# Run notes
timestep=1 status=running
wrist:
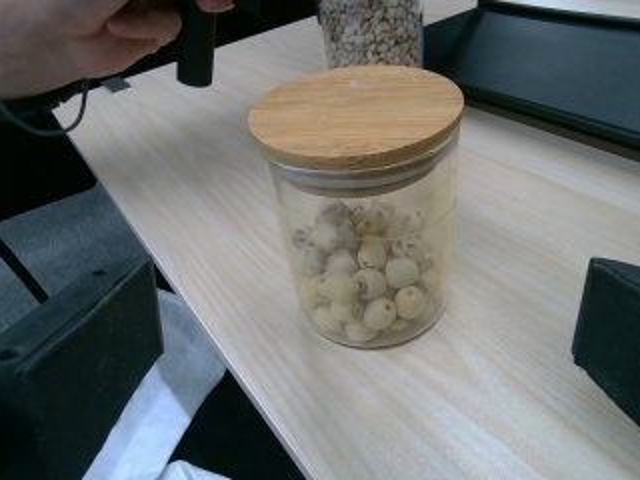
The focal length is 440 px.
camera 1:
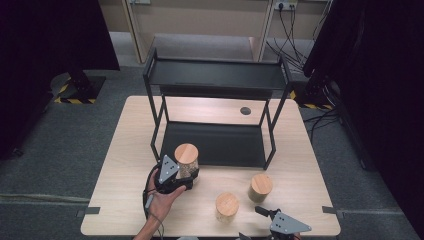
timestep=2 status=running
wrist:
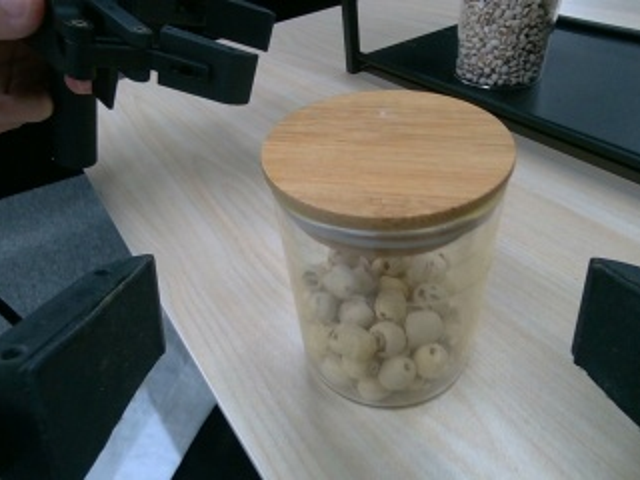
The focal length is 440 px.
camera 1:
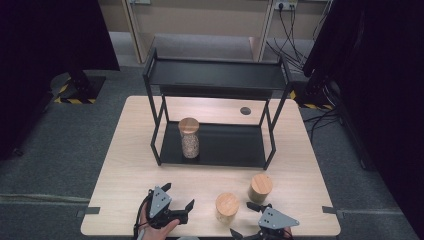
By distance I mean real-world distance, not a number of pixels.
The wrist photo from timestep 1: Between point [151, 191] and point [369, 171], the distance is 21 cm.
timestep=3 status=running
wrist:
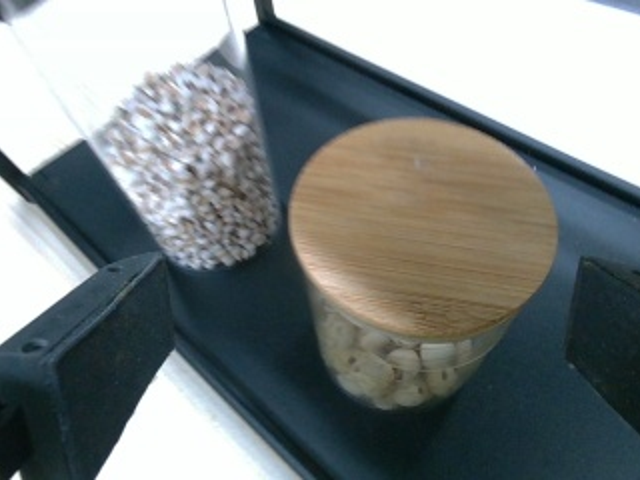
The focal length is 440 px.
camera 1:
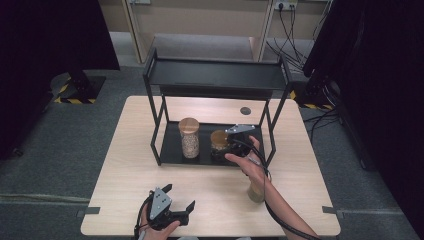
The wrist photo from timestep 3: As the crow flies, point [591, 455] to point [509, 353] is 5 cm.
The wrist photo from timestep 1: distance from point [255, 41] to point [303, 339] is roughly 47 cm
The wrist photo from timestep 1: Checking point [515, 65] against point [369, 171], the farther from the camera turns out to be point [515, 65].
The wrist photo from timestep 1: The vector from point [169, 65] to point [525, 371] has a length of 51 cm.
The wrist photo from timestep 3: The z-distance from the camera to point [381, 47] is 38 cm.
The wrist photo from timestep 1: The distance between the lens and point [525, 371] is 16 cm.
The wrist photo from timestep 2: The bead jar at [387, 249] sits 11 cm from the camera.
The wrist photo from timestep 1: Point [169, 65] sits 51 cm from the camera.
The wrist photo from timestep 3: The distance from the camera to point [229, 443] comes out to 21 cm.
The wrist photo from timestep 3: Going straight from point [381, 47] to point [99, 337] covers 37 cm.
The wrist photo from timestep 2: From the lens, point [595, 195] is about 24 cm away.
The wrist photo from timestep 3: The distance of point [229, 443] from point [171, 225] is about 11 cm.
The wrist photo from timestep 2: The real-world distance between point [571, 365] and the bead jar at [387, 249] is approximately 10 cm.
